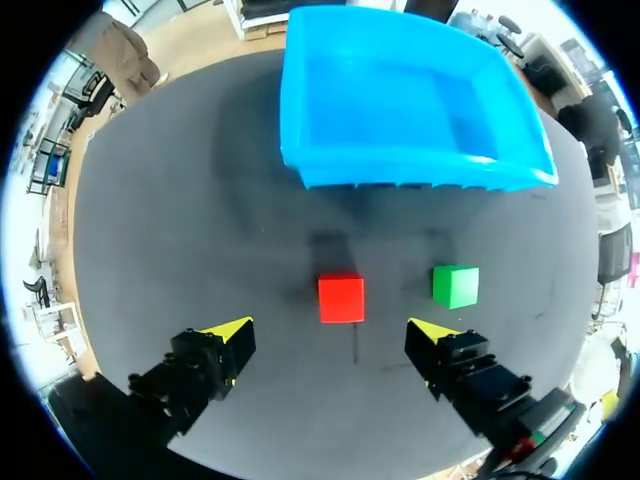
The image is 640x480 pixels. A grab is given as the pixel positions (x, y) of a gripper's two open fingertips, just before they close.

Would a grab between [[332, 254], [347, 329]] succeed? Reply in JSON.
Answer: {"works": true}

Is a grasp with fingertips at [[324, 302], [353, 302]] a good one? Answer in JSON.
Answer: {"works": false, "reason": "too_narrow"}

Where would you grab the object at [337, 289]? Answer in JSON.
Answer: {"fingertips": [[305, 295], [372, 294]]}

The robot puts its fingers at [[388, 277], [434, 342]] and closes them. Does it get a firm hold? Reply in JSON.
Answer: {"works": false, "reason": "misses"}

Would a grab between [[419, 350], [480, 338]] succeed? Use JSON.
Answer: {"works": false, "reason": "misses"}

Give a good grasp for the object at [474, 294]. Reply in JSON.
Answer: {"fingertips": [[429, 247], [464, 317]]}

